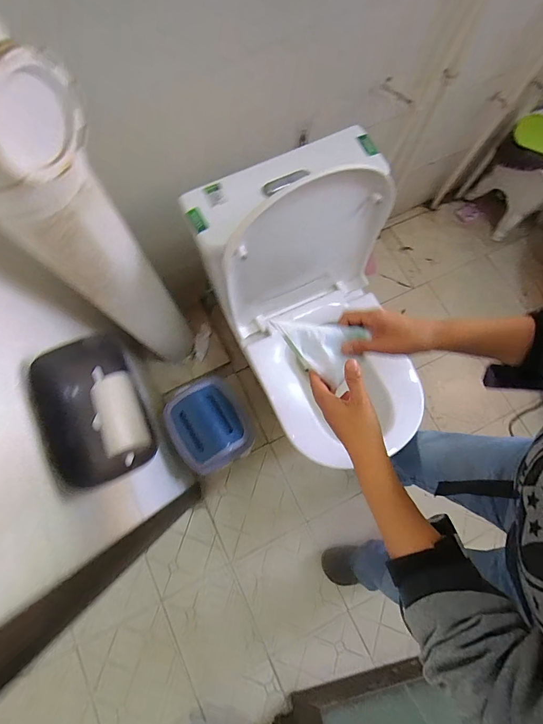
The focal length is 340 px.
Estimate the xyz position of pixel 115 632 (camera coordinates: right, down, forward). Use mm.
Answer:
(-576, 994, 1261)

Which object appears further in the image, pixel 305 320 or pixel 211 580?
pixel 211 580

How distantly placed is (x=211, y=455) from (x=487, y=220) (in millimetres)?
1719

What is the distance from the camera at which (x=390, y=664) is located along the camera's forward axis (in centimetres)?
124.7

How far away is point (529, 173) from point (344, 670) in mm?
2066

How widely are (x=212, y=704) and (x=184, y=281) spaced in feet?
4.85

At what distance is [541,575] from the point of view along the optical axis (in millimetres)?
298

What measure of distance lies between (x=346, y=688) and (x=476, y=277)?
1.69 m

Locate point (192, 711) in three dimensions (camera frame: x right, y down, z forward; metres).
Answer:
(-0.272, 1.181, 1.184)

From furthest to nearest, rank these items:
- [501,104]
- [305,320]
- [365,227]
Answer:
[501,104], [305,320], [365,227]

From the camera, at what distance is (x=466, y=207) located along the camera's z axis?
5.473 ft

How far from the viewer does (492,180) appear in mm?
1516

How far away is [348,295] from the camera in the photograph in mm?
1049

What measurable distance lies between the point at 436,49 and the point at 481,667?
4.054 feet

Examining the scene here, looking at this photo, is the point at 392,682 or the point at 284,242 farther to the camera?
the point at 392,682

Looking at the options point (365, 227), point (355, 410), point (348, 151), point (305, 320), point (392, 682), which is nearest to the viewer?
point (355, 410)

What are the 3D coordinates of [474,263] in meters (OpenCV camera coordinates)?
(0.954, -0.470, 1.635)

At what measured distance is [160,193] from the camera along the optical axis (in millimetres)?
1027

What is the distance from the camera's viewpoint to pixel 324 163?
2.506ft

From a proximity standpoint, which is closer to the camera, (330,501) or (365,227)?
(365,227)

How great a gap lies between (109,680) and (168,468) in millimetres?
896

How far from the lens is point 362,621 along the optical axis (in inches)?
49.79

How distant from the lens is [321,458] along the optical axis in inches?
35.73
